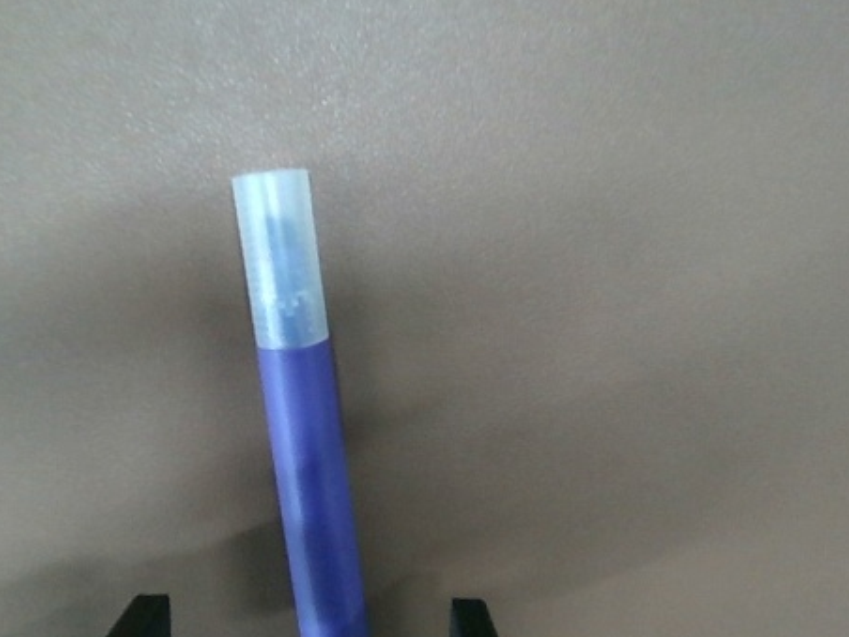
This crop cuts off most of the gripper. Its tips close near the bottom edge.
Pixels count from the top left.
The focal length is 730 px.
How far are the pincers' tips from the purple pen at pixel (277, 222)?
91 millimeters
